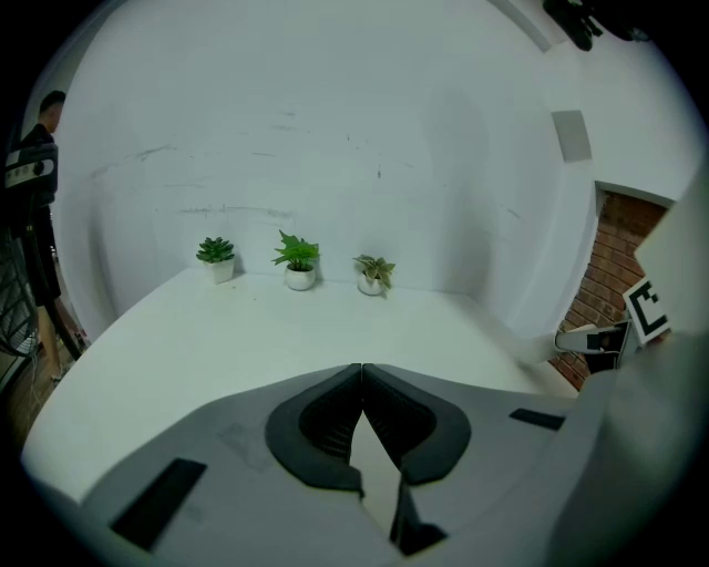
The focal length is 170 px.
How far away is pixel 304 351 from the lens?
0.621 ft

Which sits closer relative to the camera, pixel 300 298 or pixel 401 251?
pixel 300 298

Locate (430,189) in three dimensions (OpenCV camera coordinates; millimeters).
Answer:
(165, -214, 331)

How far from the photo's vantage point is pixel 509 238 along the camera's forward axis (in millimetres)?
427

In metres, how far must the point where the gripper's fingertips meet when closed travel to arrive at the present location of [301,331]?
0.139

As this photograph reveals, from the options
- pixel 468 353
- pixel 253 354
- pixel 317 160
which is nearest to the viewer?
pixel 253 354

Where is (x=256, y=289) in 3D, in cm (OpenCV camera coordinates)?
(-18.8, 1.0, 28.5)

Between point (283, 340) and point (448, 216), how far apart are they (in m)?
0.430

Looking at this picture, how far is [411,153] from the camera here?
29.2 centimetres

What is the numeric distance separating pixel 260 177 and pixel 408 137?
30.9cm

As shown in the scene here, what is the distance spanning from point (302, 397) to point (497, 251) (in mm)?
622

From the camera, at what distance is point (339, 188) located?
302 millimetres

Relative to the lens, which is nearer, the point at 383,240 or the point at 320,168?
the point at 320,168

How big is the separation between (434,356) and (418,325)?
0.239 ft

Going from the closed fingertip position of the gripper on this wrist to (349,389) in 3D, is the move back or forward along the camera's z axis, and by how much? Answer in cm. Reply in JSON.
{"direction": "back", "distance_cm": 2.2}

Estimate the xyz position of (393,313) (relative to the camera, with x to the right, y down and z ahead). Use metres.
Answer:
(0.069, 0.056, 0.307)

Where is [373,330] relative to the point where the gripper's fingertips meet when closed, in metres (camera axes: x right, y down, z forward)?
(0.018, 0.018, 0.143)

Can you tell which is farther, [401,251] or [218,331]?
[401,251]

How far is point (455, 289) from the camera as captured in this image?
0.459 meters

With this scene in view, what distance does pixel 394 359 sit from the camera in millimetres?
206

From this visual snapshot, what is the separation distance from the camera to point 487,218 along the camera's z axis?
385mm

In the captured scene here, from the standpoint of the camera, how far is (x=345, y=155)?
0.276 m

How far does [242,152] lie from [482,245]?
2.066 ft

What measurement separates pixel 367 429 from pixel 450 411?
0.378ft

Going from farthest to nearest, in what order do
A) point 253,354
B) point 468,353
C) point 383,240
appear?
point 383,240, point 468,353, point 253,354

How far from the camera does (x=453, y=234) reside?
15.20 inches

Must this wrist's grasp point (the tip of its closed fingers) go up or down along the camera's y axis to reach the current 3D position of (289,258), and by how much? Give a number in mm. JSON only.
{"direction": "up", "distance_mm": 99}
